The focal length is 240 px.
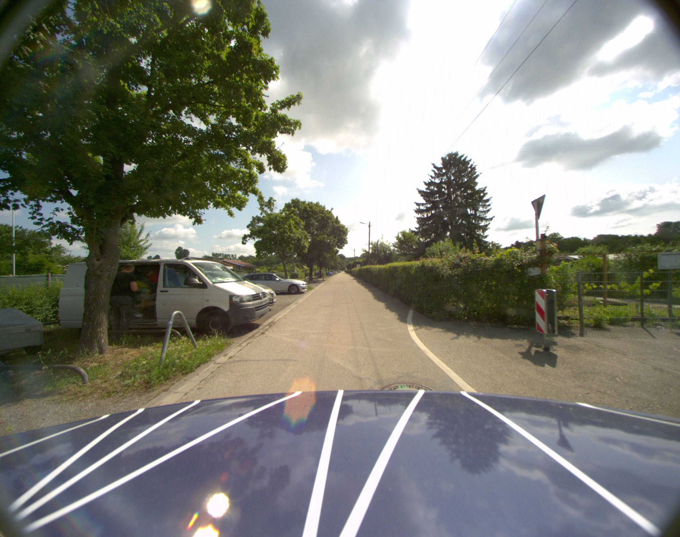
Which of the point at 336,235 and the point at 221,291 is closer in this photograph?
the point at 221,291

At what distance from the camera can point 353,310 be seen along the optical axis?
9.59 meters

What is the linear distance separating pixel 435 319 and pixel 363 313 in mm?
2783

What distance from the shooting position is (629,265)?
32.7 feet

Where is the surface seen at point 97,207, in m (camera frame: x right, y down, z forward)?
(-4.16, -1.09, 4.07)

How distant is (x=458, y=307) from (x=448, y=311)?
0.48 metres

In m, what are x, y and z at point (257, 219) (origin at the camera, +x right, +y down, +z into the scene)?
(-6.10, -3.73, 17.41)

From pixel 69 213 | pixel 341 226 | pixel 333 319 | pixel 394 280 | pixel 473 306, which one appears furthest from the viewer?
pixel 341 226

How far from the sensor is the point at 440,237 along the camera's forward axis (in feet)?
107

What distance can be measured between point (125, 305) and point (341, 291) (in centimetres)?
1353

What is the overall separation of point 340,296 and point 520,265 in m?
9.64

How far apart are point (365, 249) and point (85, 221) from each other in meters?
34.1

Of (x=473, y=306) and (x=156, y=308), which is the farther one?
(x=473, y=306)

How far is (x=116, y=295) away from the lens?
5.16 m

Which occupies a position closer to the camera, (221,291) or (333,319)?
(221,291)

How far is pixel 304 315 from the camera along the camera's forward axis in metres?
8.82

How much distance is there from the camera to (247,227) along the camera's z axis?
1720 cm

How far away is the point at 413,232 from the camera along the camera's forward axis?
111 feet

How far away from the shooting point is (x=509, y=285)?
5.92 m

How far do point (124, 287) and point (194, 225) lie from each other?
8.33 ft

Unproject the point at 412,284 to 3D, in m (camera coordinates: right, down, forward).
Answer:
(2.59, 0.48, 8.74)

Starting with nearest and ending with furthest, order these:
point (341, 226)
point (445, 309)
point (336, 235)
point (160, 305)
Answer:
point (160, 305), point (445, 309), point (341, 226), point (336, 235)

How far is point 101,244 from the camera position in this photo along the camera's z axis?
167 inches
